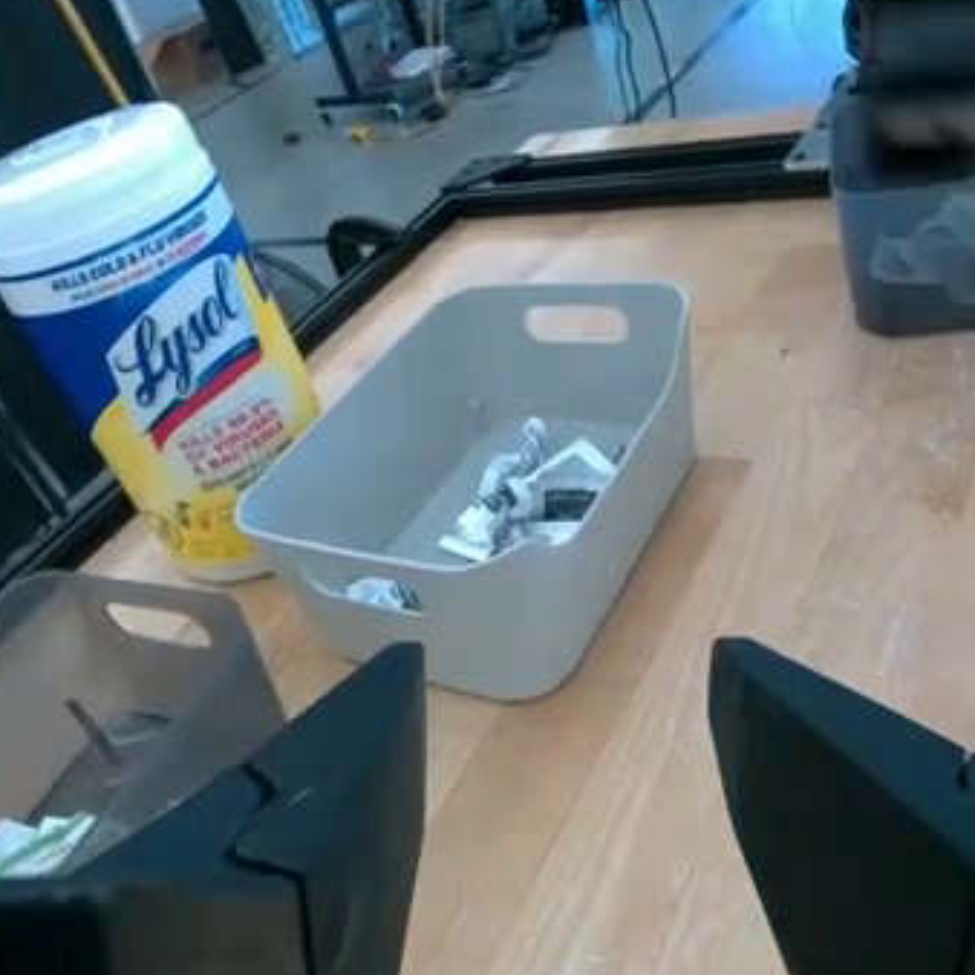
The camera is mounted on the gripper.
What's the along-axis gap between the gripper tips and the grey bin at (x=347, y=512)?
0.314 m

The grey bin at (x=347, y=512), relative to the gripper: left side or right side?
left

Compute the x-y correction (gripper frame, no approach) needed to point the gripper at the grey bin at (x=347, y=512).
left 0.071 m and down 0.095 m

